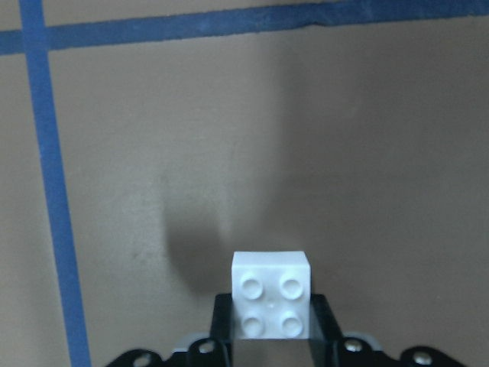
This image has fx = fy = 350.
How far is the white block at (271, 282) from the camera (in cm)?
14.1
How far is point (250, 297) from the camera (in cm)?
14.3
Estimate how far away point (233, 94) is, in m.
0.157
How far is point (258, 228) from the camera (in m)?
0.164
